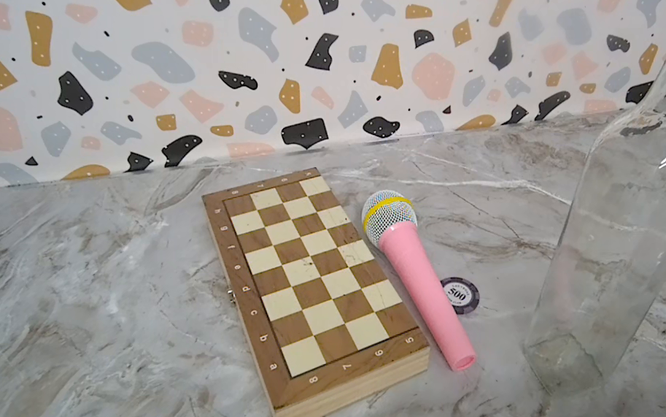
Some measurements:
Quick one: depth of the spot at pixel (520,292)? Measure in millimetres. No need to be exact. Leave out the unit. 428
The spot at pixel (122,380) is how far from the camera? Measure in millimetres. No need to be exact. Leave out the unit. 380
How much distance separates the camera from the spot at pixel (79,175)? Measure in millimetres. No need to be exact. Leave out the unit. 603
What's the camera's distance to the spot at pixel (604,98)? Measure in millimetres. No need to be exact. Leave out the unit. 681
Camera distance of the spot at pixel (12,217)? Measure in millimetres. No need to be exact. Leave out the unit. 525
